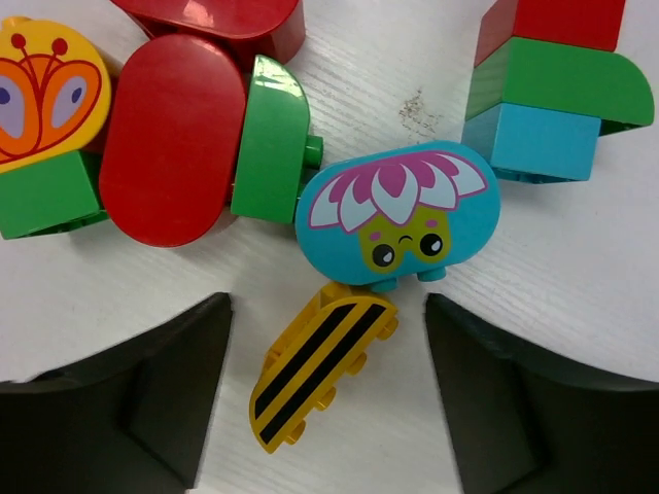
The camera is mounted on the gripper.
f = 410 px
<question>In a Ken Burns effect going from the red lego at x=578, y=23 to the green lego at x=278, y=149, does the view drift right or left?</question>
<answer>left</answer>
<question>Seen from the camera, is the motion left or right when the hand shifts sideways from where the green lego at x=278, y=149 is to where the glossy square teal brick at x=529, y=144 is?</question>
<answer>right</answer>
